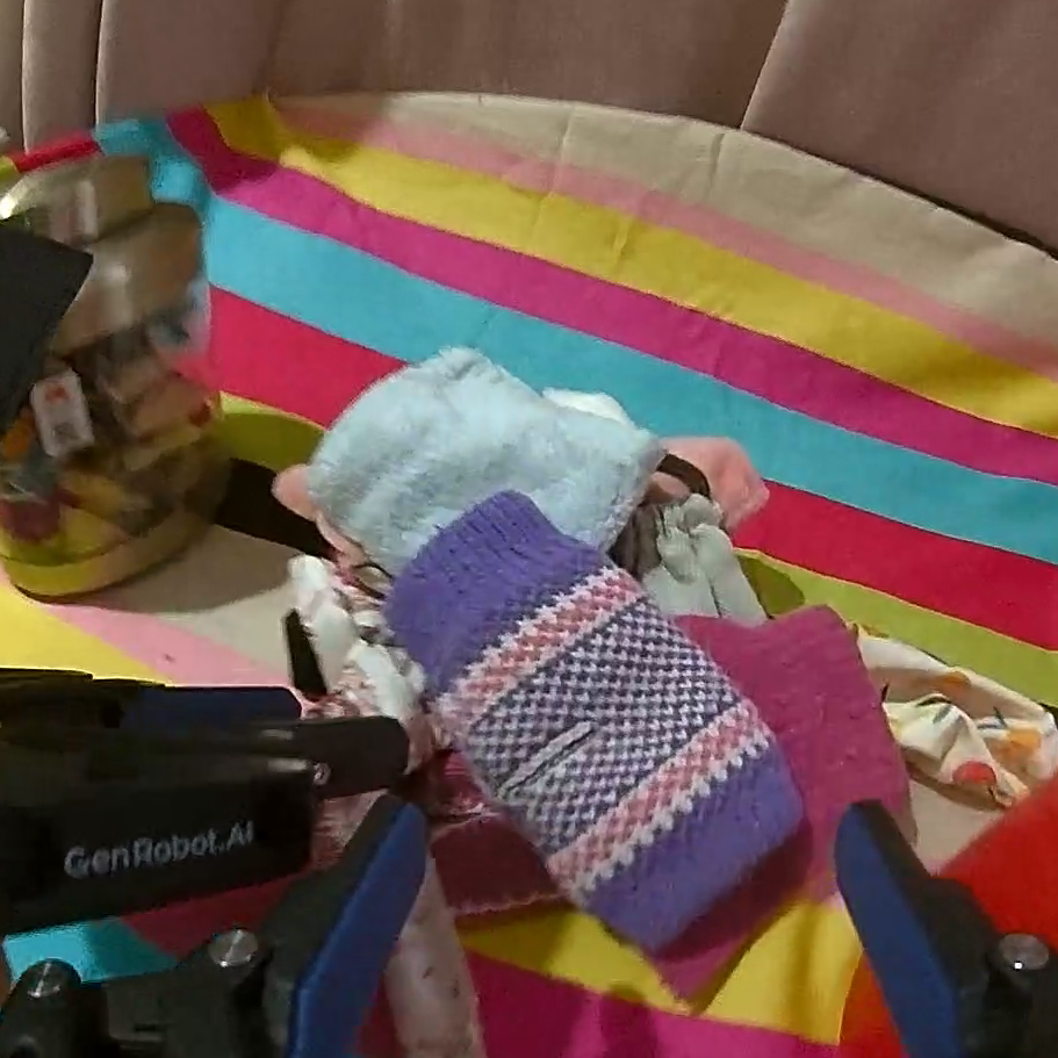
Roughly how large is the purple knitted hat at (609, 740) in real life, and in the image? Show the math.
Actual size: about 12.7 cm
Edges: (434, 536), (733, 886)
Apparent size = sqrt((733 - 434)^2 + (886 - 536)^2) = 460 px
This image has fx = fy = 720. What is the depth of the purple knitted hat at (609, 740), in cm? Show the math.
Distance = focal length * actual size / apparent size = 720 * 12.7 / 460 = 19.9 cm
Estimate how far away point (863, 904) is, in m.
0.101
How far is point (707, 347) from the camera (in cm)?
41.9
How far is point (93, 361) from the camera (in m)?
0.193
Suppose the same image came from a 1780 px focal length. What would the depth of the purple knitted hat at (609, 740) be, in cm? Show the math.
Distance = focal length * actual size / apparent size = 1780 * 12.7 / 460 = 49.1 cm
